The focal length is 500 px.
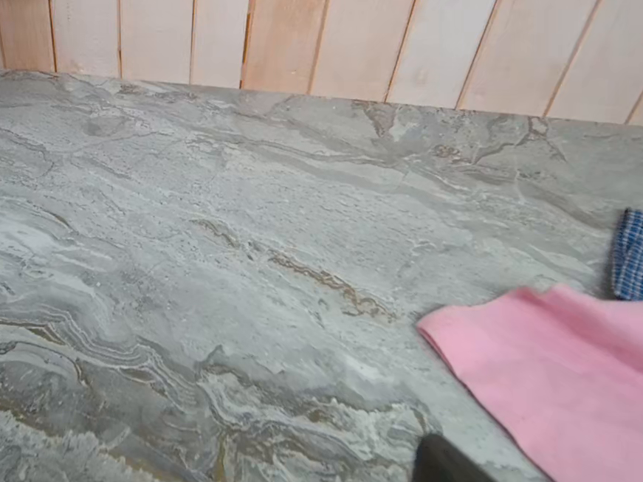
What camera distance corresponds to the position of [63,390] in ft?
0.68

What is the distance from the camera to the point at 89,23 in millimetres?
408

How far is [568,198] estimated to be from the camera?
0.40m

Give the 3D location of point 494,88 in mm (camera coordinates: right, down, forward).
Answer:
(144, -129, 497)

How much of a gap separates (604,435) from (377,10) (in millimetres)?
319

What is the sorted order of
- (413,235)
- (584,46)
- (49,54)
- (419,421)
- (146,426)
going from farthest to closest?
(584,46) → (49,54) → (413,235) → (419,421) → (146,426)

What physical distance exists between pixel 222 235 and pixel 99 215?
0.257ft

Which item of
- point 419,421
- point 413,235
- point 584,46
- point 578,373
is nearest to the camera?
point 419,421

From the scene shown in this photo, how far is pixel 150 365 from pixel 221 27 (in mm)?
310

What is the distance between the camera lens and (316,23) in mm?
440

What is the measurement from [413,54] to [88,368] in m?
0.38

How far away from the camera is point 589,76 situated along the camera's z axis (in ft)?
1.64

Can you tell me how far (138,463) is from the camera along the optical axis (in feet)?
0.65

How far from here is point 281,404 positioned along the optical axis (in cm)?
23.3

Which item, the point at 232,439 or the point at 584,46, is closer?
the point at 232,439

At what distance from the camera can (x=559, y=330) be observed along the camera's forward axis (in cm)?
30.7

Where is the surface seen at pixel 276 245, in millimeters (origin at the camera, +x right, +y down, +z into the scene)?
(-29, 2, 305)

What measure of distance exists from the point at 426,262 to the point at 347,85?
0.21m

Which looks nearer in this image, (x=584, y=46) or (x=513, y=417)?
(x=513, y=417)

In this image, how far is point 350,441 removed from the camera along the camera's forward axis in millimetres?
231

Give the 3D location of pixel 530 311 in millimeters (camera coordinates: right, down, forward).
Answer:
(102, 32, 314)

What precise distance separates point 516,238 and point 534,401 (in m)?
0.11

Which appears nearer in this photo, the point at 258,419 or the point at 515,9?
the point at 258,419
